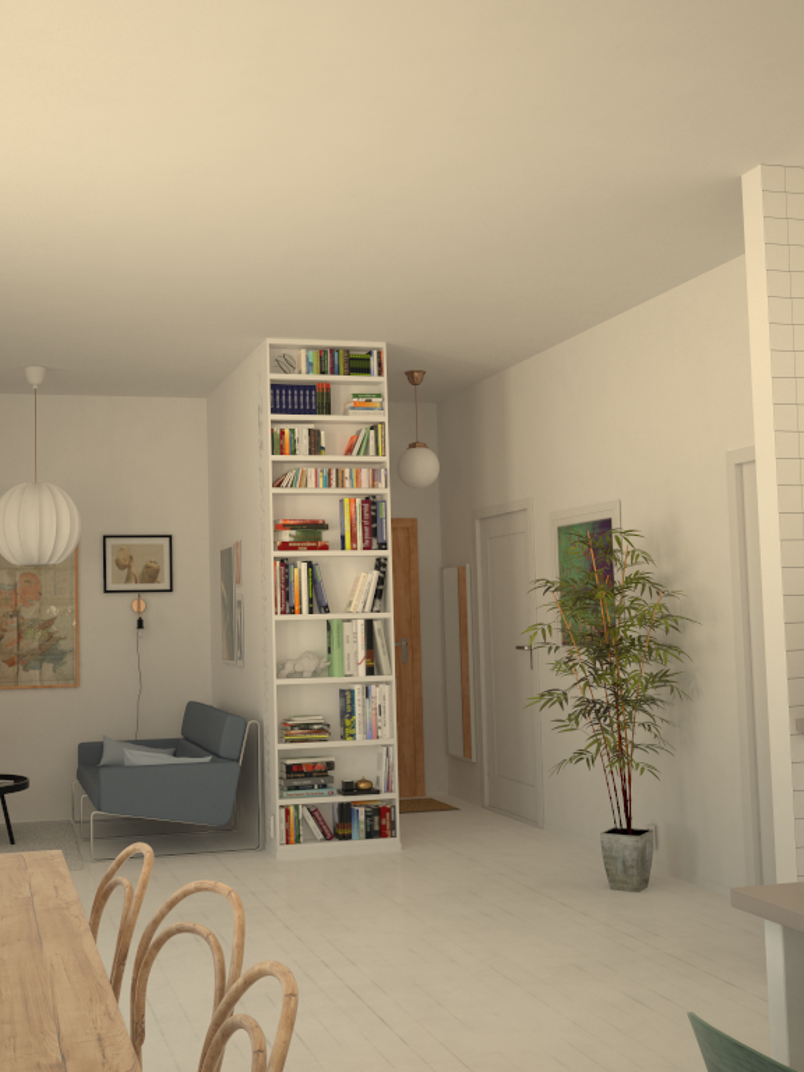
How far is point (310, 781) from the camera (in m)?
6.953
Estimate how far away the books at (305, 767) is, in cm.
698.3
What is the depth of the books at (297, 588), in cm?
703.5
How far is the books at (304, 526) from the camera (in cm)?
709.8
